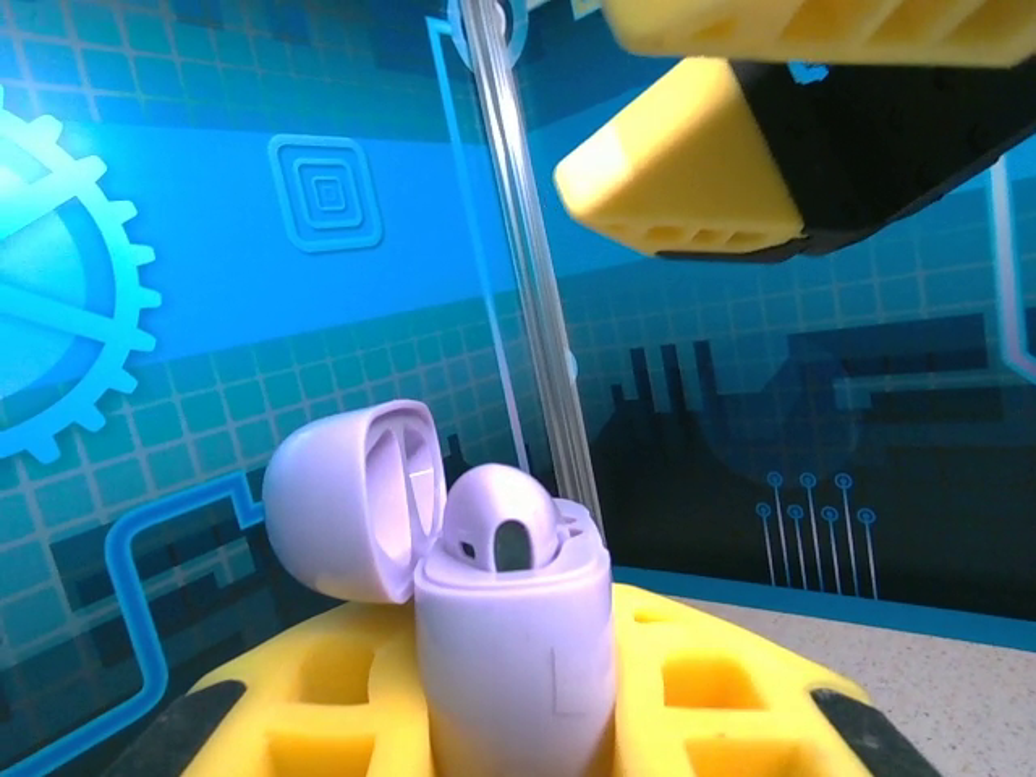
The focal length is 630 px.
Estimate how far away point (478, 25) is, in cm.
78.3
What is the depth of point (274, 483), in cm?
7.1
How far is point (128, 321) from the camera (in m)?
0.491
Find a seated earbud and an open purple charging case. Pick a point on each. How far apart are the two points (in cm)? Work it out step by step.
Seated earbud: at (499, 531), depth: about 6.4 cm
Open purple charging case: at (515, 640), depth: about 6.0 cm
Offset in the image plane: about 0.9 cm
Depth offset = 6.4 - 6.0 = 0.4 cm
Distance = sqrt(offset in the image plane^2 + depth offset^2) = sqrt(0.9^2 + 0.4^2) = 1.0 cm
